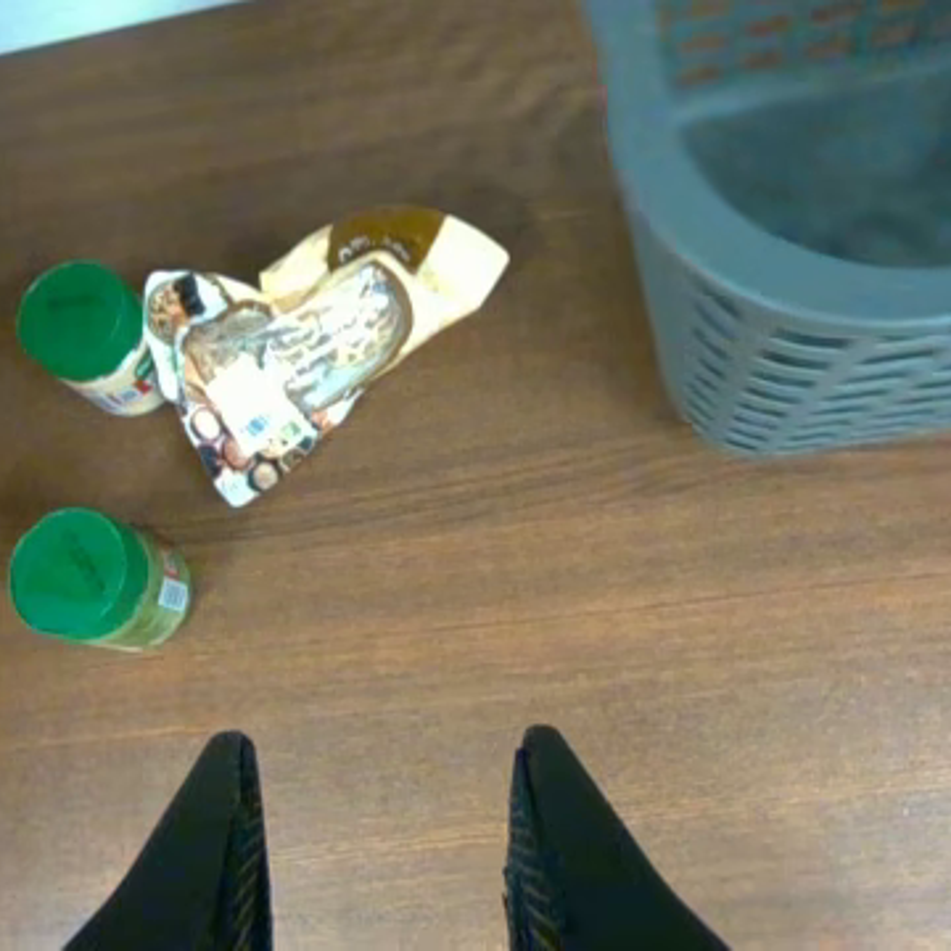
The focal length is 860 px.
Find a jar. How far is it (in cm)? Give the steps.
Pixel: (83, 574)
Edge pixels: (13, 555), (190, 608)
Size in the image = sqrt((190 - 13)**2 + (608 - 555)**2) = 185 px
Real size ~ 9.9 cm
Distance from the camera = focal length * real size / size in the image = 860 * 9.9 / 185 = 46.0 cm
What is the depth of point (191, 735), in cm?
48.7
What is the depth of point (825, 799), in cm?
42.6
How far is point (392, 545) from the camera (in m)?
0.499
